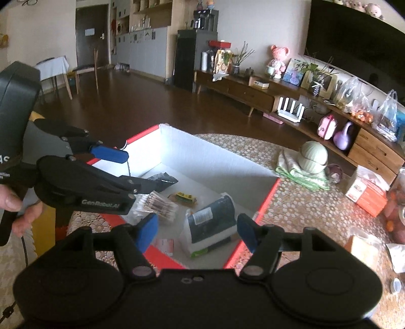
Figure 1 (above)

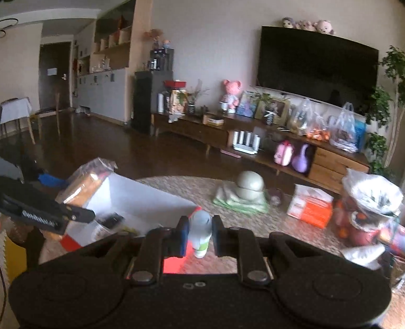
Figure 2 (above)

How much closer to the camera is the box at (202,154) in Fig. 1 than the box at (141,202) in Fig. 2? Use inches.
3.1 in.

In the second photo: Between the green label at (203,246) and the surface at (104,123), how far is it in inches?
142.3 in.

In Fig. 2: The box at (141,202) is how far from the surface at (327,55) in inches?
72.3 in.

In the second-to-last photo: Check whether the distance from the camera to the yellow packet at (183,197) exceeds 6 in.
Yes.

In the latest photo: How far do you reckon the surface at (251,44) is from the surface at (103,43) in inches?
117.7 in.

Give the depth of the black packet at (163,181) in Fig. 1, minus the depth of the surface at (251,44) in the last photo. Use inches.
-53.8 in.

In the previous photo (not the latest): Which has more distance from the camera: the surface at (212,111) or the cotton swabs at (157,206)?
The surface at (212,111).

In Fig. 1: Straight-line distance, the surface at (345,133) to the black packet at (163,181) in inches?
61.2 in.

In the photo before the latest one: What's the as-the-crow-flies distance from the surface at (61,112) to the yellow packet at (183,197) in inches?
104.8 in.

